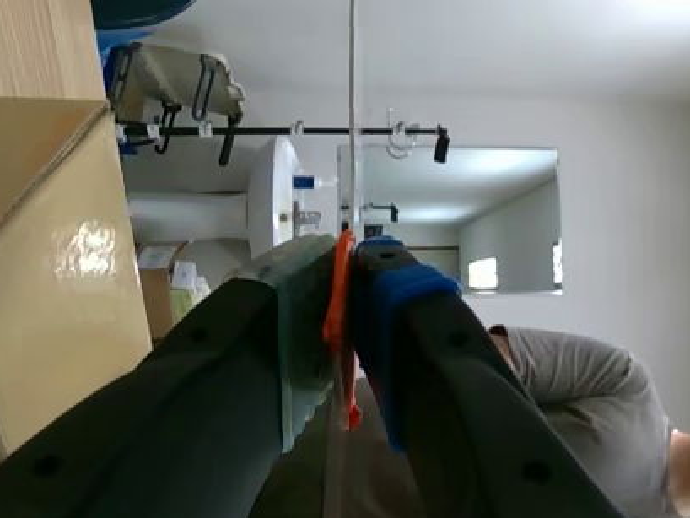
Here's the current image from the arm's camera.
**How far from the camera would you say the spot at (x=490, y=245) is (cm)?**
I'd estimate 316.0 centimetres.

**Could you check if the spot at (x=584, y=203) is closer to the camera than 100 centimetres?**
No.

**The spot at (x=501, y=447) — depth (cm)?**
I'd say 6.8 centimetres.

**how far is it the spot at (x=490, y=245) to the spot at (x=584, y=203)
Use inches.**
approx 26.9 inches

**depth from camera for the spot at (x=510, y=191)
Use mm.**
3004 millimetres.

